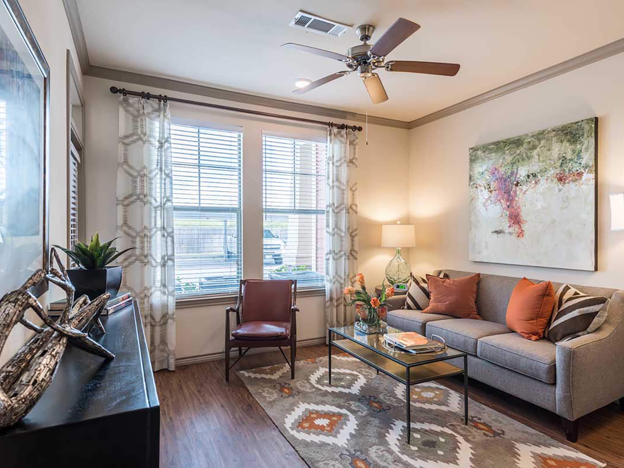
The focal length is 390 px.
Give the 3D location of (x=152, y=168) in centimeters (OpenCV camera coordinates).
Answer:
(-149, -61, 369)

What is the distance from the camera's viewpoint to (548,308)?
2.97m

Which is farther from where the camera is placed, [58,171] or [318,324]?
[318,324]

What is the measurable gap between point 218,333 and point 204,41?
2732 millimetres

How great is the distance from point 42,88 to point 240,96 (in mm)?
2706

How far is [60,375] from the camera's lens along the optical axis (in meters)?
1.06

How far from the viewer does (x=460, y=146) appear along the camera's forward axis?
4.35m

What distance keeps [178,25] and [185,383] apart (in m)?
2.88

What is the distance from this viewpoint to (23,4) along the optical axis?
139 cm

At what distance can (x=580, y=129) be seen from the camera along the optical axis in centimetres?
312

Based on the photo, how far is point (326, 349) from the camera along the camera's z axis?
4325 millimetres

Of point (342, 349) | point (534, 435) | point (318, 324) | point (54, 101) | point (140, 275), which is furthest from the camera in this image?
point (318, 324)

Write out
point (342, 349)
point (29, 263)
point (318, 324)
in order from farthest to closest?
point (318, 324) > point (342, 349) > point (29, 263)

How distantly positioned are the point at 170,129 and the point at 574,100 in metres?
3.67

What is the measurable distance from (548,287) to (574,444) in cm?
114

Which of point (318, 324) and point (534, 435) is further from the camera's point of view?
point (318, 324)

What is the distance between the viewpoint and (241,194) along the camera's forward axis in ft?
13.7

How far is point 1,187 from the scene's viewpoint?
1.05m

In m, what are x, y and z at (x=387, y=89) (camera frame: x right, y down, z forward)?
(0.77, -1.47, 3.91)

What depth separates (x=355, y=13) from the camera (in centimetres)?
258

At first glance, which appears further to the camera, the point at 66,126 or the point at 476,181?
the point at 476,181

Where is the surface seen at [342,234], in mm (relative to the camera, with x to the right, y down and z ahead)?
(366, 9, 4579)

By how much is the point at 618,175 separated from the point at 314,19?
259 centimetres
